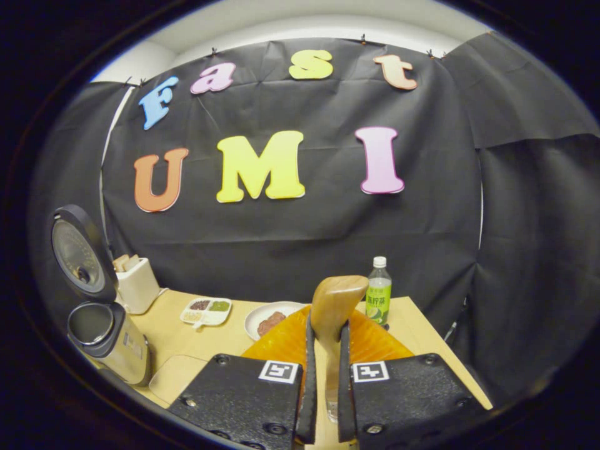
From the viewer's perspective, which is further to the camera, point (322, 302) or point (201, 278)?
point (201, 278)

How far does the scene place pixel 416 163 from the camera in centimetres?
66.2

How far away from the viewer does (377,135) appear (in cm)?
67.0

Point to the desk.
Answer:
(174, 337)

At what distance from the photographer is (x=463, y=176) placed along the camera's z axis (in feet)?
1.99

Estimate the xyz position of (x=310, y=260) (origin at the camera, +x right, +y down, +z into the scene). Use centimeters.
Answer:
(3.9, 15.7, 76.9)

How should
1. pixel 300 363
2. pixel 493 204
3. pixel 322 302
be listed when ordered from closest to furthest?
pixel 300 363, pixel 322 302, pixel 493 204

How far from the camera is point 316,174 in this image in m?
0.73

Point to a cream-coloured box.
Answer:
[134,284]

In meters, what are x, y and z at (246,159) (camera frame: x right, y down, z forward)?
(-0.217, -0.289, 0.728)

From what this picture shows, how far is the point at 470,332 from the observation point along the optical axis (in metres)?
0.58

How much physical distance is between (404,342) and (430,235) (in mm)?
518

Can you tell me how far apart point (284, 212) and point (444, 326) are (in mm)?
1041

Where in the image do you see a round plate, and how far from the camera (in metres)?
(269, 320), 0.504 metres

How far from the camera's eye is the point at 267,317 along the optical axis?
522mm

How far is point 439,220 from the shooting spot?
0.67 metres

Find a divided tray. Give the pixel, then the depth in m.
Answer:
(207, 311), 0.535 m

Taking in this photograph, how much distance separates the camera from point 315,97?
2.241 ft

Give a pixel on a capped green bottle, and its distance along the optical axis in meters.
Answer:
(379,294), 0.424 meters

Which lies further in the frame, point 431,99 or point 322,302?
point 431,99

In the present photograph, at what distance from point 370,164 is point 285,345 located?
74.2 centimetres

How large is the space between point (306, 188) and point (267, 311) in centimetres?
50.6
